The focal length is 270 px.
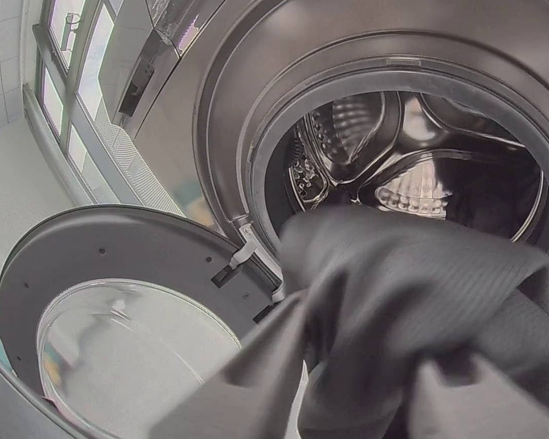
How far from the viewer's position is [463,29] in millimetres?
99

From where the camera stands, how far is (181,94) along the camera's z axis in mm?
255

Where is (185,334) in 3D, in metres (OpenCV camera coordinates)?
(-0.109, 0.140, 0.322)

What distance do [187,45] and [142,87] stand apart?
107 mm

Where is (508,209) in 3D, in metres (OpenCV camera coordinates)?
(0.320, 0.004, 0.279)

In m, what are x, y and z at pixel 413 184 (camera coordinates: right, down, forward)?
(0.282, -0.065, 0.491)

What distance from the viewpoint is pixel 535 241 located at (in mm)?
196

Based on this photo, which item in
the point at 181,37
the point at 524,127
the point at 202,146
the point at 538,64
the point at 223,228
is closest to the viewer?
the point at 538,64

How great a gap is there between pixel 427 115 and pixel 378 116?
0.302ft

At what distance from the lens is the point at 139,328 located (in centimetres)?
30.7

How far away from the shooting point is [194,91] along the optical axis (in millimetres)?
242

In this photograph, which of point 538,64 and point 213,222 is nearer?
point 538,64

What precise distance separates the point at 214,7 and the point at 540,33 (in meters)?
0.23

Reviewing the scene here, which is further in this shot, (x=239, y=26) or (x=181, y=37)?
(x=181, y=37)

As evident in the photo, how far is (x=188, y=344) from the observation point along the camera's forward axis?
1.046 feet

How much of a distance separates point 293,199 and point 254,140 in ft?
0.44

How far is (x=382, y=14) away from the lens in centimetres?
12.0

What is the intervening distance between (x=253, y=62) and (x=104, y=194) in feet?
9.46

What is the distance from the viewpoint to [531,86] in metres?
0.10

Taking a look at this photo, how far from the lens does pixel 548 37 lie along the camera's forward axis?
0.231ft

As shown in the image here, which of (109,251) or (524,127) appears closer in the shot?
(524,127)

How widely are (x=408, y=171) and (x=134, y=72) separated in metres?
0.48

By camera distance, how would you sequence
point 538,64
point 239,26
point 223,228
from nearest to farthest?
point 538,64 < point 239,26 < point 223,228
